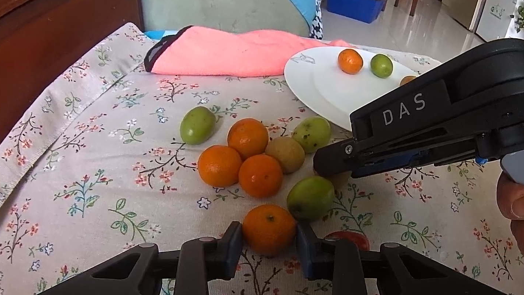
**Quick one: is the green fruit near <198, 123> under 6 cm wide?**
Yes

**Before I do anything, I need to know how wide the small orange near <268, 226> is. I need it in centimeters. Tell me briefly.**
Approximately 2.8 cm.

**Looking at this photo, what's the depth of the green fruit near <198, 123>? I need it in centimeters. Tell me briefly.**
21.8 cm from the camera.

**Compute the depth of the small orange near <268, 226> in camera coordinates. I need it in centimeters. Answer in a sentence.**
It's roughly 14.0 cm from the lens.

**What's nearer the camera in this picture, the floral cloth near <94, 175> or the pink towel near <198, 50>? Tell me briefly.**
the floral cloth

